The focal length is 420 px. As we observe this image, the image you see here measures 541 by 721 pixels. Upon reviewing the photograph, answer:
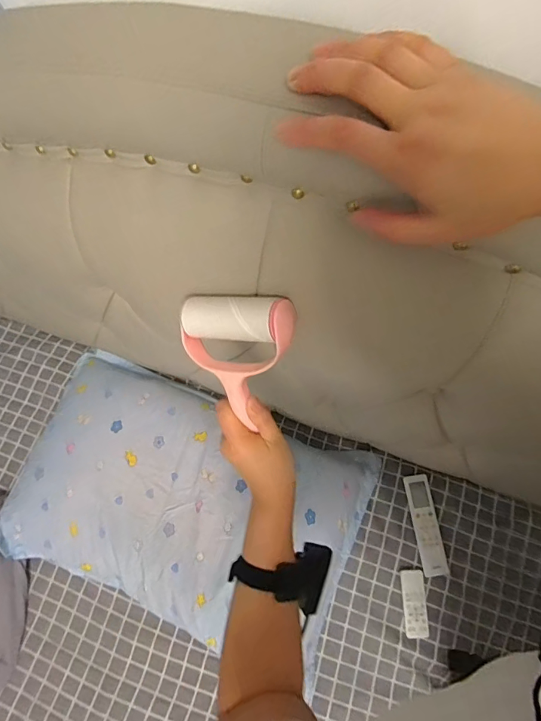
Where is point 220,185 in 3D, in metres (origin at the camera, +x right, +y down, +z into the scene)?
(-0.042, -0.149, 0.359)

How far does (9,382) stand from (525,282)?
3.596 ft

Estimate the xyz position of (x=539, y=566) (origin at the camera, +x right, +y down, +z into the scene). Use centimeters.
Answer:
(54.6, 41.8, 85.6)

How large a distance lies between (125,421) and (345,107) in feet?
2.58

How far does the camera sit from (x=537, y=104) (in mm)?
239

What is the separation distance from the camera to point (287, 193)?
34.0cm

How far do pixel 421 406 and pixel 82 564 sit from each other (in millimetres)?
748

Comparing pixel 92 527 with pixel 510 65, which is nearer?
pixel 510 65

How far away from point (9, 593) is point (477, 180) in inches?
41.23

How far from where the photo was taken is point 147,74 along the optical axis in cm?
35.6

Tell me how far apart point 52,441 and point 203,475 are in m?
0.34

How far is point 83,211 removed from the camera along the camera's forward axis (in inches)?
16.83

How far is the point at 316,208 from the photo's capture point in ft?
1.13

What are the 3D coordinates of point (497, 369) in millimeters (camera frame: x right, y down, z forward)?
(231, 9, 430)

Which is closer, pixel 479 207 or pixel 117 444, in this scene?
pixel 479 207

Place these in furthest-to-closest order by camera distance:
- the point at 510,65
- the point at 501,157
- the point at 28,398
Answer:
the point at 28,398, the point at 510,65, the point at 501,157

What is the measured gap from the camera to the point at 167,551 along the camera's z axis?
82.8 cm

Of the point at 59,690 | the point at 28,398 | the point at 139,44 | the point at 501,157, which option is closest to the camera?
the point at 501,157

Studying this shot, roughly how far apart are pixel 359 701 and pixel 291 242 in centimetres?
86.3

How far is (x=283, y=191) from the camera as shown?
340mm

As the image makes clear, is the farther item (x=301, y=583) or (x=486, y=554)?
(x=486, y=554)

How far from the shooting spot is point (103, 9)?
0.34m

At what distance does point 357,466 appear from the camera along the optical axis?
2.922ft
